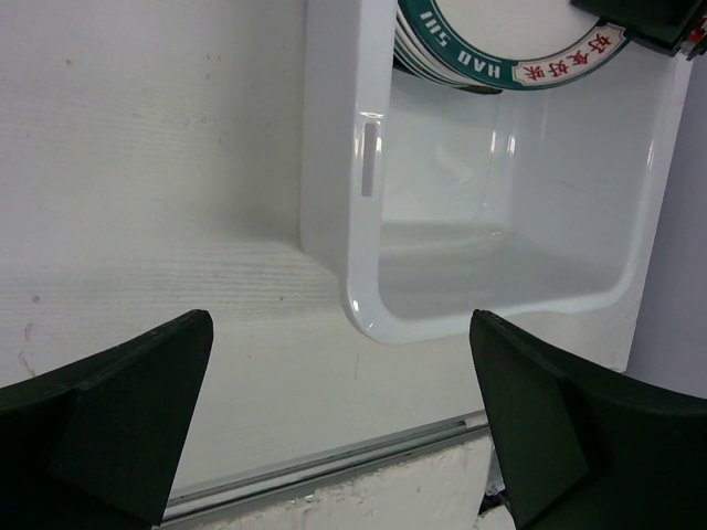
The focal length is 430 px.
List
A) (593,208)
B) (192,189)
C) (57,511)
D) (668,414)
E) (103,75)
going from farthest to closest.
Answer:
(593,208) → (192,189) → (103,75) → (57,511) → (668,414)

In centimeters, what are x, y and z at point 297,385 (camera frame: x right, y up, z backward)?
(-5.4, -10.6, -39.8)

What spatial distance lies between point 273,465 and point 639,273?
643mm

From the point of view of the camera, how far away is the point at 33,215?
0.876ft

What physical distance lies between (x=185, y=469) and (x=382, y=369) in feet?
0.669

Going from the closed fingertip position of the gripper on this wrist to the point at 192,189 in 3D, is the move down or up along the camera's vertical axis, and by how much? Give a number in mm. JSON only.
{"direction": "up", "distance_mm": 76}

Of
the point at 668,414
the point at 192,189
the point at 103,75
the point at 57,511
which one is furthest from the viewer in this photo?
the point at 192,189

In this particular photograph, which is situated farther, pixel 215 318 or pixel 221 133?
pixel 215 318

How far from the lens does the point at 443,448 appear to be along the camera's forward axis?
0.524 metres

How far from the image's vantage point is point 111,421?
89mm

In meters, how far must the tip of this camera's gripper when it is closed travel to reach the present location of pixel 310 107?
0.211

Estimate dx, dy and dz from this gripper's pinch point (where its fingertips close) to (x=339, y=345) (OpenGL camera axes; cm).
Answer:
(-1.0, -5.5, -26.4)

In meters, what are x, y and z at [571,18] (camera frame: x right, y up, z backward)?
(0.163, 0.191, -0.322)

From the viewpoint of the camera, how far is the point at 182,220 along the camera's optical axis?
31.5 centimetres

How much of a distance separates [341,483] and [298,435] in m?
0.084

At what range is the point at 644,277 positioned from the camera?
717 millimetres

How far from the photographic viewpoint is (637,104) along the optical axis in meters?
0.379

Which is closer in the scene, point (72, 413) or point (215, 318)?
point (72, 413)

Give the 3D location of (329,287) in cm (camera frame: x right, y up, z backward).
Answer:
(-2.4, -1.6, -39.4)

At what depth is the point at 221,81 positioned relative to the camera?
0.308 m

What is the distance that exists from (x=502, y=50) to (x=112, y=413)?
344 mm

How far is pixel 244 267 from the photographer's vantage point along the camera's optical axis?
0.348 metres

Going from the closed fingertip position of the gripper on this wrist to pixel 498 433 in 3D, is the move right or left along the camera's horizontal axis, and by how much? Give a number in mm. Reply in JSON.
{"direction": "right", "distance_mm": 46}

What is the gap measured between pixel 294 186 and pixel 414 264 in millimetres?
139

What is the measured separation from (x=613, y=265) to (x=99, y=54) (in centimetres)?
44.1

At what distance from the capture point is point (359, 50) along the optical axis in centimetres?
21.0

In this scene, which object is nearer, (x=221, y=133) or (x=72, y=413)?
(x=72, y=413)
